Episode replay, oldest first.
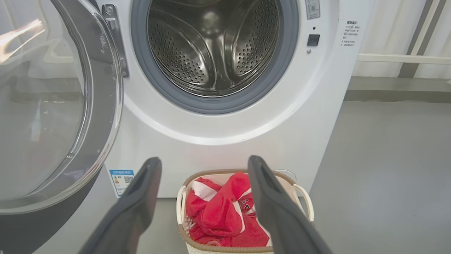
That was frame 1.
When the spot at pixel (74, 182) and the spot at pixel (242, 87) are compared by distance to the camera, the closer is the spot at pixel (74, 182).
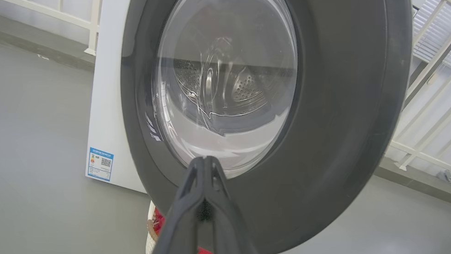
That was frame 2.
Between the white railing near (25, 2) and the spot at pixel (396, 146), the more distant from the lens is the spot at pixel (396, 146).
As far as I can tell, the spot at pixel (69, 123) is 32.9 inches from the camera.
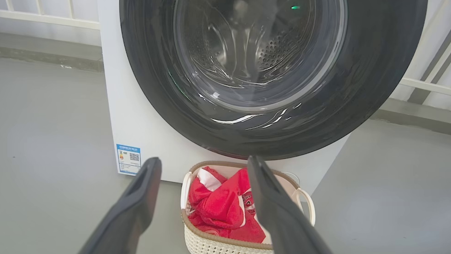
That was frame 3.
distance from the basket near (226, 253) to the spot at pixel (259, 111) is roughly 11.9 inches
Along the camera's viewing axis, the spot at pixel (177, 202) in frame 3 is 25.5 inches out.
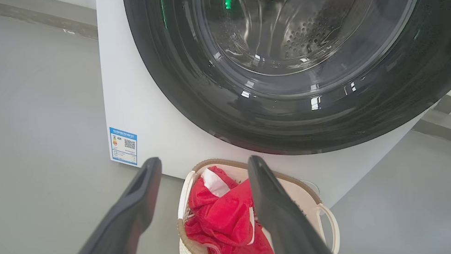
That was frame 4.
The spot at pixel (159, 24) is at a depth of 13.2 inches.
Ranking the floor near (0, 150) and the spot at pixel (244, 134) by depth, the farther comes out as the floor near (0, 150).
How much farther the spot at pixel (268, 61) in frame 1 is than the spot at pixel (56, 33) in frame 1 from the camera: 9.5 inches.
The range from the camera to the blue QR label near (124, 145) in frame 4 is 21.6 inches.
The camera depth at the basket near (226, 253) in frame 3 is 17.7 inches.
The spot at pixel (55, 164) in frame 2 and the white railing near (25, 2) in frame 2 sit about 45.3 inches from each other.
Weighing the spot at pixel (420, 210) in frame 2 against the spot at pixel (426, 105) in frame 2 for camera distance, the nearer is the spot at pixel (420, 210) in frame 2.
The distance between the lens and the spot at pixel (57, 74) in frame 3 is 46.7 inches.
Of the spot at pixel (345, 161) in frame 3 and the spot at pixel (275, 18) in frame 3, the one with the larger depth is the spot at pixel (345, 161) in frame 3.
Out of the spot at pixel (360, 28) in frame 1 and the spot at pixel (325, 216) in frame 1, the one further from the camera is the spot at pixel (325, 216) in frame 1.
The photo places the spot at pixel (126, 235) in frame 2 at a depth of 22.6 inches.
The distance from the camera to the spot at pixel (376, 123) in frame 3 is 54.2 inches.
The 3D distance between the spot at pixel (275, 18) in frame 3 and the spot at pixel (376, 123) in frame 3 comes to 48.0 inches.
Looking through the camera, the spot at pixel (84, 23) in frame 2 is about 47.9 inches away.
